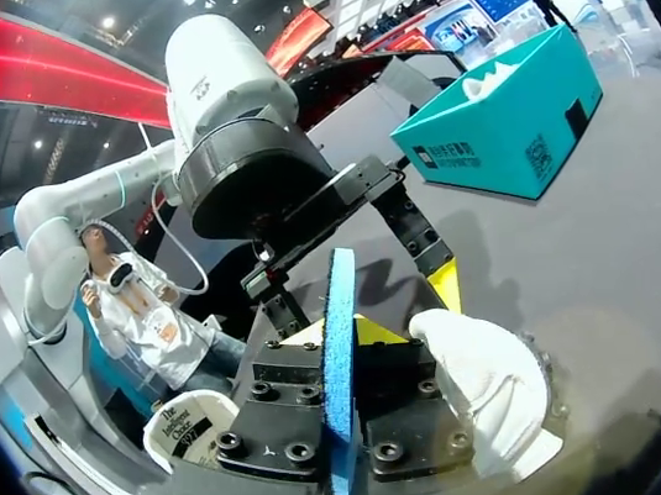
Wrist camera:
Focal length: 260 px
What's the 3D distance the point at column 418, row 37 to the point at column 213, row 346, in centimetres? Round it.
749 cm
What's the 3D distance the point at column 272, row 152 to the point at column 486, row 287, in centimetres? Round it.
24 cm
What's the 3D distance the point at column 316, row 73 to the point at column 235, row 48, in centimetres? Round it.
245 cm
What distance separates the point at column 316, row 73 from the camera, in centimetres? Round it.
211 cm
